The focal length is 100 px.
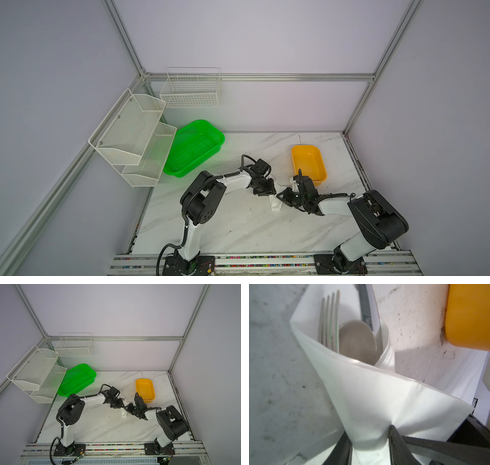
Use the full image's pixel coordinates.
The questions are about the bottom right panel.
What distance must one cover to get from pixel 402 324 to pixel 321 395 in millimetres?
92

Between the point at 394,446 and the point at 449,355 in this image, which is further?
the point at 449,355

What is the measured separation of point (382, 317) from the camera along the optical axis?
85 millimetres

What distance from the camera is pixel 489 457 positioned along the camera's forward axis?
0.074m

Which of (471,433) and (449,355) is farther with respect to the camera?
(449,355)

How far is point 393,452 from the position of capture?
81 millimetres

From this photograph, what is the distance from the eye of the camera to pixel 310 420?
0.076m

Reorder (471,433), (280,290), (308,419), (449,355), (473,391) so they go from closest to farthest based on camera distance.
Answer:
(280,290), (308,419), (471,433), (449,355), (473,391)

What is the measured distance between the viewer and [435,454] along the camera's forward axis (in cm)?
8.2

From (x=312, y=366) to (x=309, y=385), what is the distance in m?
0.013

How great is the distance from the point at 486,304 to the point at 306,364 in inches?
6.51

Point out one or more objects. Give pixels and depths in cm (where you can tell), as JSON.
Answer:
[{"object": "paper napkin", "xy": [371, 396]}, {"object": "marbled tabletop", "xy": [269, 377], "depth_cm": 5.7}, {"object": "fork", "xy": [328, 319], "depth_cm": 6.1}, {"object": "yellow tub", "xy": [480, 315], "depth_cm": 10.0}, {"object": "spoon", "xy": [356, 336]}]

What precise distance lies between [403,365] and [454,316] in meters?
0.086

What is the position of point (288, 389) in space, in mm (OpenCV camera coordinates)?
(-49, 8, 63)

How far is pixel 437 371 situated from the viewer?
16.7 centimetres

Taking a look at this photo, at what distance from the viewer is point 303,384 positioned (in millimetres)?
67

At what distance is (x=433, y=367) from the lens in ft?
0.510

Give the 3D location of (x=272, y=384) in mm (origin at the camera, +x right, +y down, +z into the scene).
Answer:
(-55, 5, 58)
